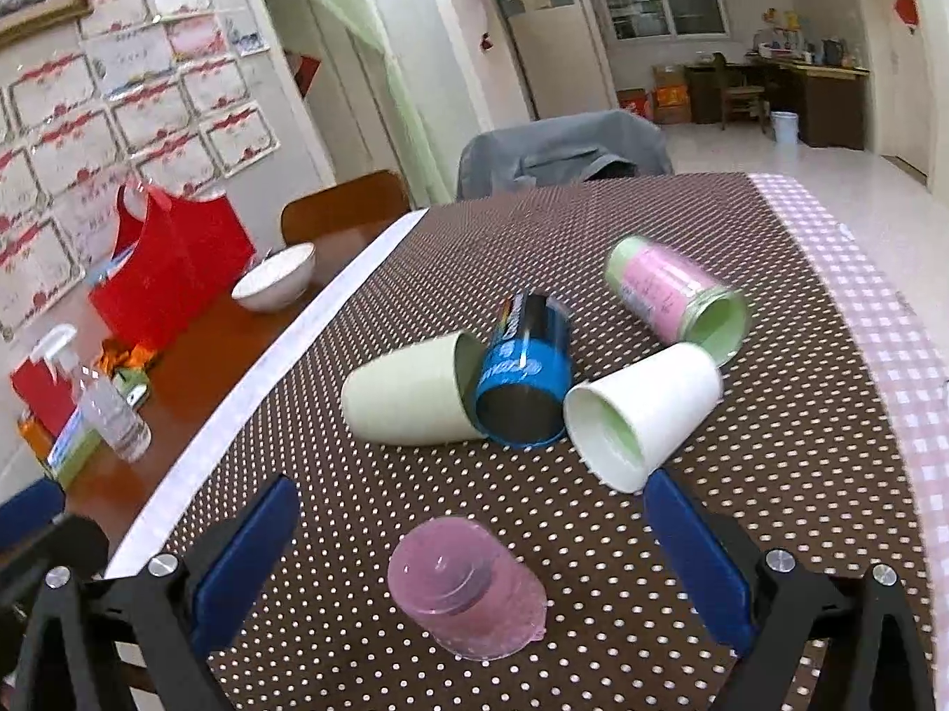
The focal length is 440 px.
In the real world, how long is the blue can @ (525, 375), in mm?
roughly 119 mm
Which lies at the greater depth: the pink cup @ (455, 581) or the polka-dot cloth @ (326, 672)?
the polka-dot cloth
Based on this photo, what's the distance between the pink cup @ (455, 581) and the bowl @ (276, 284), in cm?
roughly 59.6 cm
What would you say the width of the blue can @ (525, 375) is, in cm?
roughly 6.0 cm
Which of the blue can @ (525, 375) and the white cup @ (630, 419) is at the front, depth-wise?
the white cup
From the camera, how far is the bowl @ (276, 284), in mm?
roughly 637 mm
